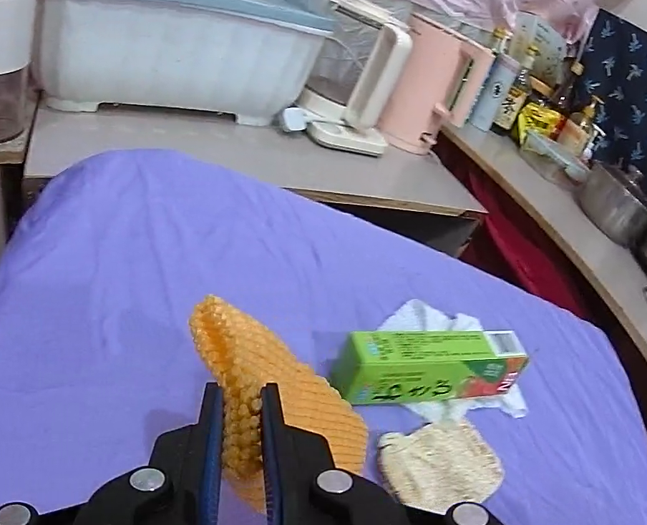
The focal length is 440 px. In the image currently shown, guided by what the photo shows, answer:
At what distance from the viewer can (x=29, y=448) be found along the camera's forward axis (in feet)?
0.53

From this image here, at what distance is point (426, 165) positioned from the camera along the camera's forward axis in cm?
77.1

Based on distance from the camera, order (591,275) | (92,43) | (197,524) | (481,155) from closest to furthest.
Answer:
1. (197,524)
2. (92,43)
3. (591,275)
4. (481,155)

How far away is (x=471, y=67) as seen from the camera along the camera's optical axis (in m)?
0.67

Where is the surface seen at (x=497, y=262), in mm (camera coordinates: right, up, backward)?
(316, 2, -755)

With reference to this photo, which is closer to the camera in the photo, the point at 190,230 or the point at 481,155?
the point at 190,230

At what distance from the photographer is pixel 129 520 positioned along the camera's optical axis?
0.06 metres

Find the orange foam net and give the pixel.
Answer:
(308, 408)

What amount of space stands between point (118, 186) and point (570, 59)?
1296 millimetres

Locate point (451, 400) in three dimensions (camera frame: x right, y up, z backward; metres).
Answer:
(0.094, -0.096, -0.297)

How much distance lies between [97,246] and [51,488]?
0.17 meters

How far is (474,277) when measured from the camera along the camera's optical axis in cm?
46.7

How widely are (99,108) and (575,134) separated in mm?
1094

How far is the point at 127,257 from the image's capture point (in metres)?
0.28

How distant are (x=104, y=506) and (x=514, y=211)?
79.3cm

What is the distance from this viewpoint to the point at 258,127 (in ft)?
1.99

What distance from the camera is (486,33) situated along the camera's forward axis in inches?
38.17

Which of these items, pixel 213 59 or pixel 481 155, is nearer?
pixel 213 59
